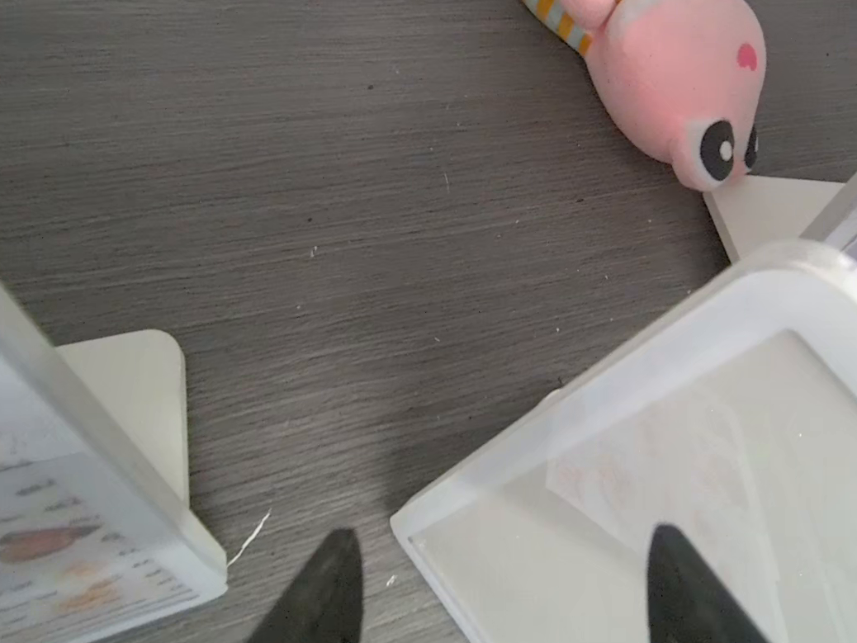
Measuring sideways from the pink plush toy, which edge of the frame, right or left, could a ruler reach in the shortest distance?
Right
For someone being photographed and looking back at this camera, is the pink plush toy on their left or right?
Left
